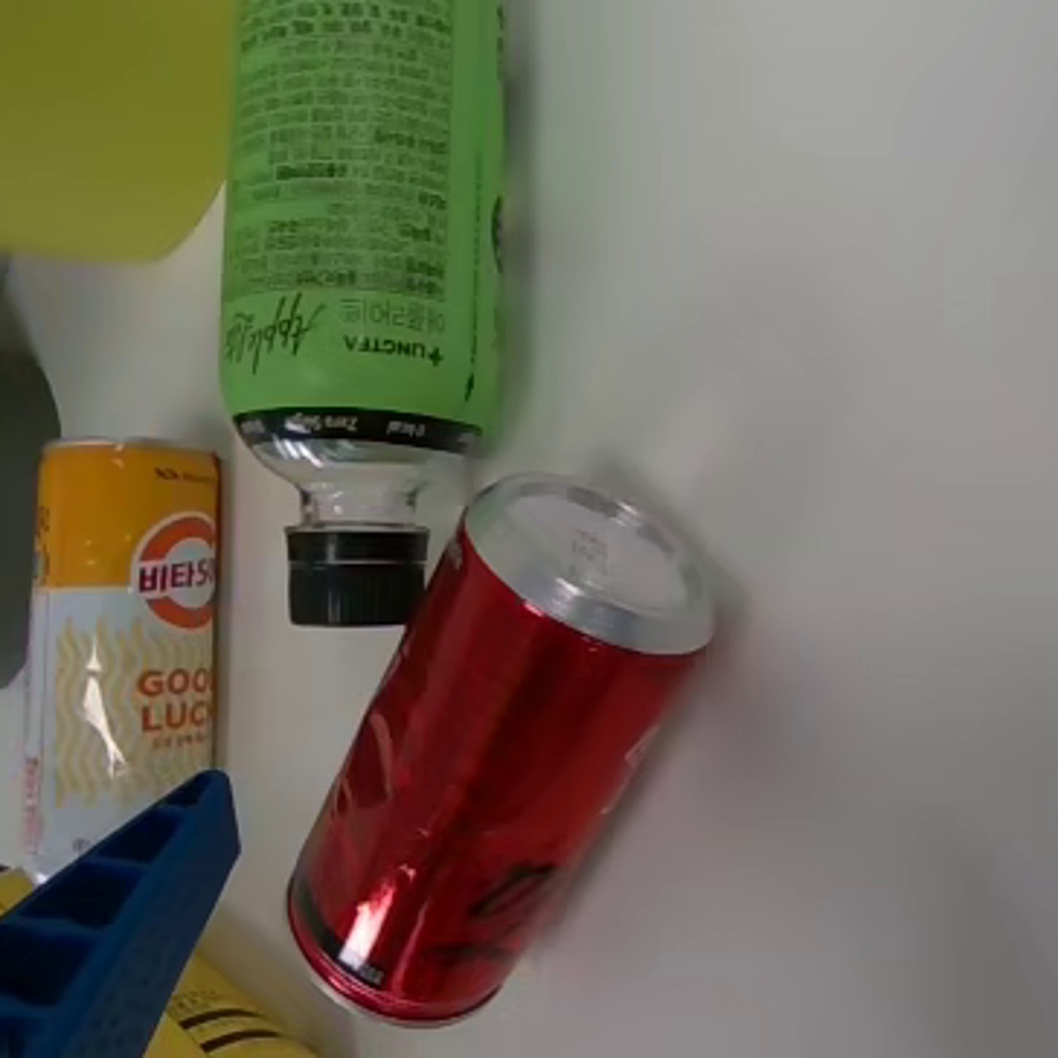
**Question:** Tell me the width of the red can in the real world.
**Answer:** Approximately 0.050 m.

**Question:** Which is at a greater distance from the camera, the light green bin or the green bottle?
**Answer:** The light green bin.

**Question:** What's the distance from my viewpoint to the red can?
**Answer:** Approximately 0.198 m.

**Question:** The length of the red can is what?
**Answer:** Approximately 0.109 m.

